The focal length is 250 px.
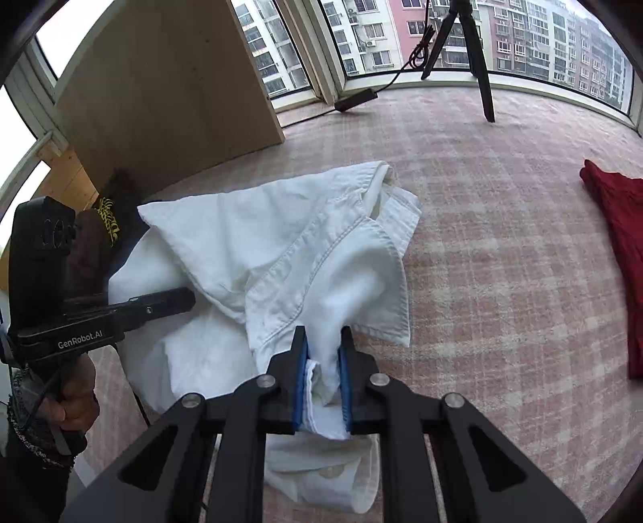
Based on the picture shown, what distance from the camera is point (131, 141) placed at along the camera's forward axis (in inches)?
13.53

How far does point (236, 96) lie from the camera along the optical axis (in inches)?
11.20

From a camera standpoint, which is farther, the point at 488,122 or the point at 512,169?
the point at 488,122

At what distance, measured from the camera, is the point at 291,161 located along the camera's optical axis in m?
0.306

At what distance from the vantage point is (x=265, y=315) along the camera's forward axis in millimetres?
127

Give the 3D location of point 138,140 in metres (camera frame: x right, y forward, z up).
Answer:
(-0.366, 0.343, 0.255)

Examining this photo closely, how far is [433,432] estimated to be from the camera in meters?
0.061

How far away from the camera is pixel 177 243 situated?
151 millimetres

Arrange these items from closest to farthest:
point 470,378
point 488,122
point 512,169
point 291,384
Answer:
point 291,384 < point 470,378 < point 512,169 < point 488,122

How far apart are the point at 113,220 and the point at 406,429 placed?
531mm

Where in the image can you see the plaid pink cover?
(502, 250)

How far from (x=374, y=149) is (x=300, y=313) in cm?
23.4

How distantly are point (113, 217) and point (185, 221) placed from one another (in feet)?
1.185

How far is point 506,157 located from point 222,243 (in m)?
0.304

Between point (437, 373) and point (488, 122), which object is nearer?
point (437, 373)

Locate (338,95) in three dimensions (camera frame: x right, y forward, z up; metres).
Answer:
(0.032, 0.379, 0.320)

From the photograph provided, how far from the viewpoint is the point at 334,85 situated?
363mm

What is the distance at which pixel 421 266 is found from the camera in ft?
0.593
